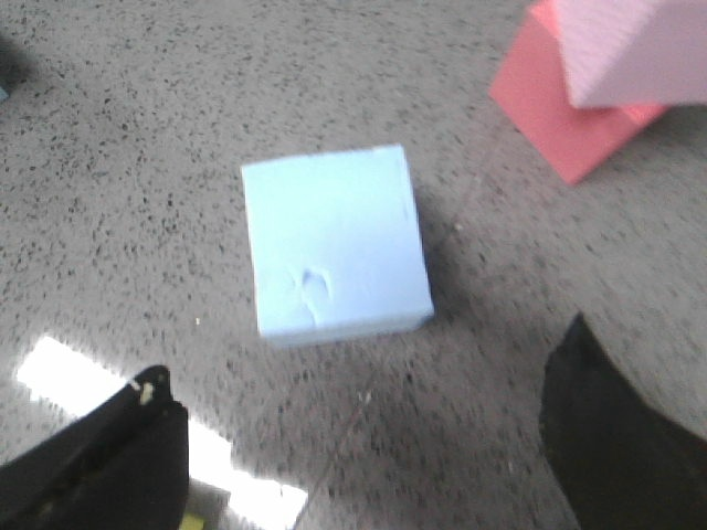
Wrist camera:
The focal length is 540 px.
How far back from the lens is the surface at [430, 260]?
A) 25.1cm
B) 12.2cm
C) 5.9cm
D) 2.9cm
A)
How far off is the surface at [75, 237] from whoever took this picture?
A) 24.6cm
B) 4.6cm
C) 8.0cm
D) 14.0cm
A)
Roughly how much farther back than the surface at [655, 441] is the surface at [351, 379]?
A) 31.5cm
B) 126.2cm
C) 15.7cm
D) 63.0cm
C)
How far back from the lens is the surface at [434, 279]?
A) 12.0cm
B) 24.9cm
B)
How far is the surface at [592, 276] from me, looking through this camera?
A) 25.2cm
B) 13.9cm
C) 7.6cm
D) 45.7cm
A)
